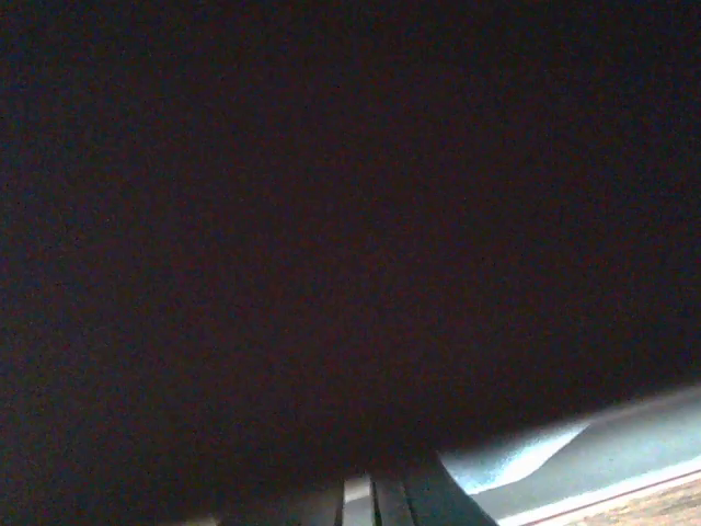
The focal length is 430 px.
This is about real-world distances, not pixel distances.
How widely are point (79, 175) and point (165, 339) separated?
36mm

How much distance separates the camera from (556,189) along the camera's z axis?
97 mm

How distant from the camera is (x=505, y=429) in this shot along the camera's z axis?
0.105 metres

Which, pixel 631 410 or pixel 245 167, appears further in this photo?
pixel 631 410

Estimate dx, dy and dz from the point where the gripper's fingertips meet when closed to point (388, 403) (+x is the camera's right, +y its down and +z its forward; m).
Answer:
(0.007, -0.004, 0.003)

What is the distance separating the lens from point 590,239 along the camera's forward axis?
0.101m

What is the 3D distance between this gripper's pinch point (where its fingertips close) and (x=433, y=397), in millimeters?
19

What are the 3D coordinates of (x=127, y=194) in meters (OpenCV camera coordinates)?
(-0.045, -0.014, 0.084)

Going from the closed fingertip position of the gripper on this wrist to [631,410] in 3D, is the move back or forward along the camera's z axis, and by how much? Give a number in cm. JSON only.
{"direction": "forward", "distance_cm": 1.8}

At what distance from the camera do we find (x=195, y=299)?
0.089 metres

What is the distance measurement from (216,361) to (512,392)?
0.070m

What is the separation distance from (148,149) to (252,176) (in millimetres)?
20

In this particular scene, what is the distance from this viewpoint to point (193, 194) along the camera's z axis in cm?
8.6

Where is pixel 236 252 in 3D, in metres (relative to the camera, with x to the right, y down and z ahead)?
(-0.025, -0.003, 0.089)

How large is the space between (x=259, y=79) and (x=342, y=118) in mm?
18

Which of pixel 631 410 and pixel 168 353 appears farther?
pixel 631 410

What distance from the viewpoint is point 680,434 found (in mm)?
115

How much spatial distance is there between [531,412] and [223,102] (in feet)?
0.328

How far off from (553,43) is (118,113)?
0.090 metres

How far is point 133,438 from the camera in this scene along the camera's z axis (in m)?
0.093

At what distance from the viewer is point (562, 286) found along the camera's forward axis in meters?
0.101

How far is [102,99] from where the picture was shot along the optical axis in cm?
8.0

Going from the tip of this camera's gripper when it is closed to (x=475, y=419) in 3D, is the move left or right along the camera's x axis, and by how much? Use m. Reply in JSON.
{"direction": "right", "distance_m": 0.029}

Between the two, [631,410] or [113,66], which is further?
[631,410]

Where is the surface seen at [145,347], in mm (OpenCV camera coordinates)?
(-44, 17, 90)
